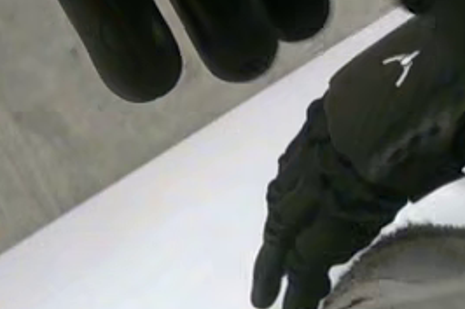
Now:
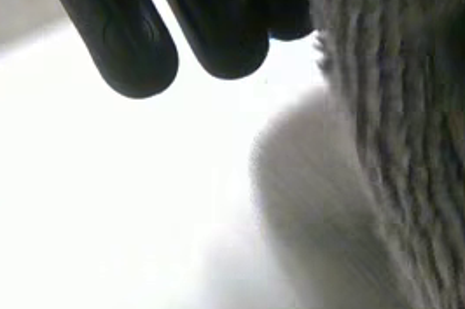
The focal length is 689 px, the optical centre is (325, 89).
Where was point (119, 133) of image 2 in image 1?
out of view
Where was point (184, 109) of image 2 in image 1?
out of view
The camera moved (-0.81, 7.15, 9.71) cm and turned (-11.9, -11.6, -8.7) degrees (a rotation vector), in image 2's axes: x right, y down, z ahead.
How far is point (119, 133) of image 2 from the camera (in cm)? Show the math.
Same point in image 1: out of view, so can't triangulate
Depth by eye ≈ 36.9 cm
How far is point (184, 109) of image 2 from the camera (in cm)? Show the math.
Same point in image 1: out of view, so can't triangulate
Depth by eye ≈ 37.0 cm
